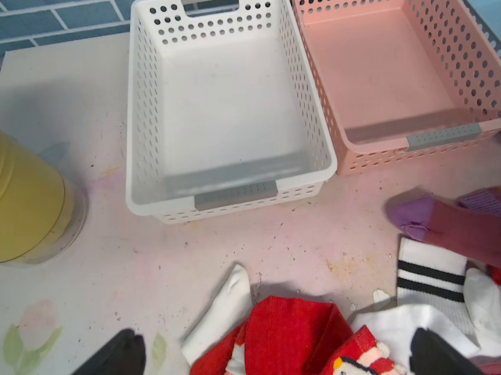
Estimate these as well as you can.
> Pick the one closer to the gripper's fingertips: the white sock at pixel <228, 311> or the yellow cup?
the white sock
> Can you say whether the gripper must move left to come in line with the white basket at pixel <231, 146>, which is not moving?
yes
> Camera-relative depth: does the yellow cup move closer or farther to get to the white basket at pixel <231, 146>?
farther
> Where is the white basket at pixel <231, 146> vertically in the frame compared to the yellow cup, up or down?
up
